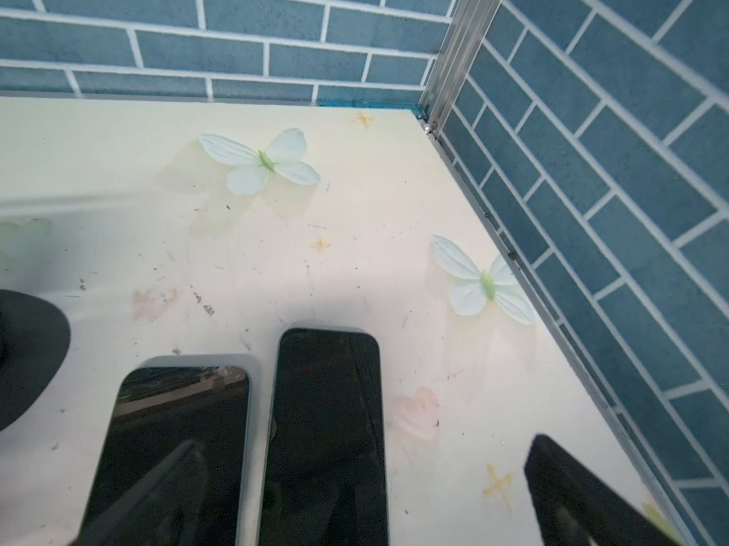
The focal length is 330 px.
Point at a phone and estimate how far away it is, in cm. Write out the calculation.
Location: (329, 432)
Opposite edges: (270, 437), (383, 437)
Size in the image = 383 − 270 = 113 px
Real size ≈ 6.9 cm
Depth = focal length × real size / size in the image = 330 × 6.9 / 113 = 20.2 cm
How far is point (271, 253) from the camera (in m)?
0.27
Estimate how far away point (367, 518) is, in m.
0.18
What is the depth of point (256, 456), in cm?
19.4
